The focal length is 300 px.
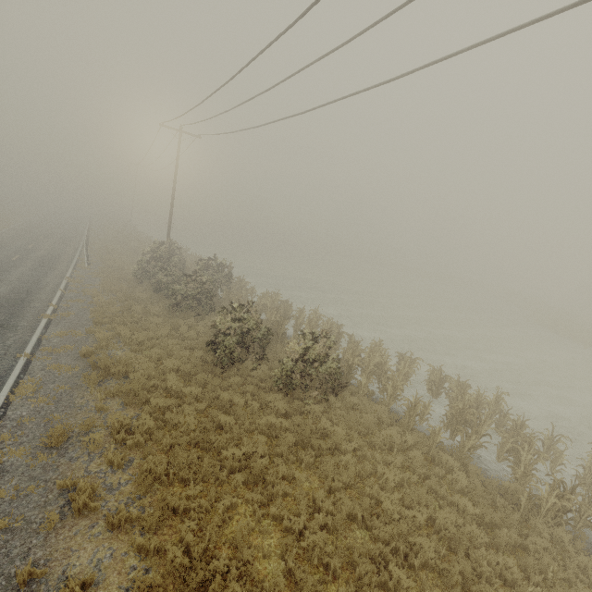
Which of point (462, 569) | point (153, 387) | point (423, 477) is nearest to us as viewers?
point (462, 569)

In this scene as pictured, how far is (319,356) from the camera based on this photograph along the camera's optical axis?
1248cm

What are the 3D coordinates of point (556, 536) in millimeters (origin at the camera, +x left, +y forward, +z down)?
(-6766, 7691, 6237)

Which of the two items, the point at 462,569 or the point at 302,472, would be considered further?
the point at 302,472

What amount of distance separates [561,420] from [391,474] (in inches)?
504

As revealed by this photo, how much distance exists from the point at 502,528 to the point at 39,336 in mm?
17909

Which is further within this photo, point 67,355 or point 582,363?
point 582,363

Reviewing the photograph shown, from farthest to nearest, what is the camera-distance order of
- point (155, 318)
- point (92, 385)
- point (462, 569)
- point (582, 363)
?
point (582, 363) > point (155, 318) > point (92, 385) > point (462, 569)

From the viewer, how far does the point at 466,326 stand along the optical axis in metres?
31.0

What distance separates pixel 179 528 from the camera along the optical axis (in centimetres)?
658

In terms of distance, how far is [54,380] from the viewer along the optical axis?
10.4 metres

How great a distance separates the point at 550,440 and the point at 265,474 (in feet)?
34.9

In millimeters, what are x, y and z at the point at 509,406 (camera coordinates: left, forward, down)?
(-11187, 15531, 5800)

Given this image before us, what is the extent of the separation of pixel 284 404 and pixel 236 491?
135 inches

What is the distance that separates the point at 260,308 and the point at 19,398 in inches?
519

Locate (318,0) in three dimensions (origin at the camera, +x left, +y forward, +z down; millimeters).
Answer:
(-395, 5156, -5148)

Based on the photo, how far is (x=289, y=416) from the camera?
10.9 metres

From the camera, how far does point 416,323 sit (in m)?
28.6

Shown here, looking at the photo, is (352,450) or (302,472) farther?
(352,450)

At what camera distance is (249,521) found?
687cm

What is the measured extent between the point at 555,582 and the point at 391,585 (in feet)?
13.4
